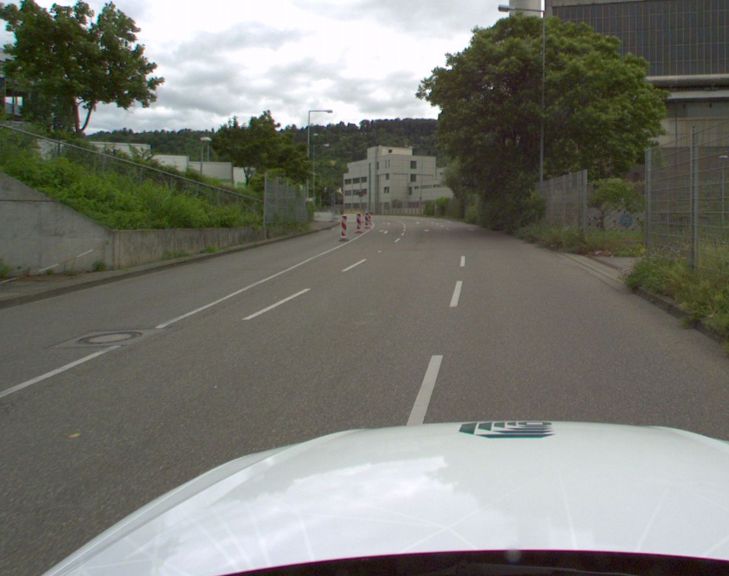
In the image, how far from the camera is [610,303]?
844cm

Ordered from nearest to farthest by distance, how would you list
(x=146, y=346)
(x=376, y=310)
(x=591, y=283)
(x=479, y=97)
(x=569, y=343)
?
(x=569, y=343)
(x=146, y=346)
(x=376, y=310)
(x=591, y=283)
(x=479, y=97)

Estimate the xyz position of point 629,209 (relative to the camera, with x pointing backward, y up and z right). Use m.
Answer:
(-16.08, 2.29, 8.23)

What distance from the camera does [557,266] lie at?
14.0 metres

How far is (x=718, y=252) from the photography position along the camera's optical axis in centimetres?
686

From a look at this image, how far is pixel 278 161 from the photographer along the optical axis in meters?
39.9

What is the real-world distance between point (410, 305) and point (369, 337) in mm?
2242

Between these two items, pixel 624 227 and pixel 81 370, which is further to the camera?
pixel 624 227

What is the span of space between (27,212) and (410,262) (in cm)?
898

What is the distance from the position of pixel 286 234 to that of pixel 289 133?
74.8 ft

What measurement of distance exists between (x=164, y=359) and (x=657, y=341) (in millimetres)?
5495

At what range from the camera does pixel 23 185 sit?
48.8ft

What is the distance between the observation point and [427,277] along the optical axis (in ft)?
42.4

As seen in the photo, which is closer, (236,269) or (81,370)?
(81,370)

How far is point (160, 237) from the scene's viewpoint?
18.3 metres

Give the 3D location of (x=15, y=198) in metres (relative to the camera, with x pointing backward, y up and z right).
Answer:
(-14.48, 2.09, -7.37)

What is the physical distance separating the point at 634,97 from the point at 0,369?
34.4 metres

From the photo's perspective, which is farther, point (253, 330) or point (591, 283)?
point (591, 283)

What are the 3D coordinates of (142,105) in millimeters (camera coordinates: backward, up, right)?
(-24149, 7200, -8382)

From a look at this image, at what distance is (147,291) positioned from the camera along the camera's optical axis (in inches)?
521

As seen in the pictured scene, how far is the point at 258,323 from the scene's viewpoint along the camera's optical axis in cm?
875

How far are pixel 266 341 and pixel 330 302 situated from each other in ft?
9.50

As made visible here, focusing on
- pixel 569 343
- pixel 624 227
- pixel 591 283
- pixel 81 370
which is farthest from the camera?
pixel 624 227
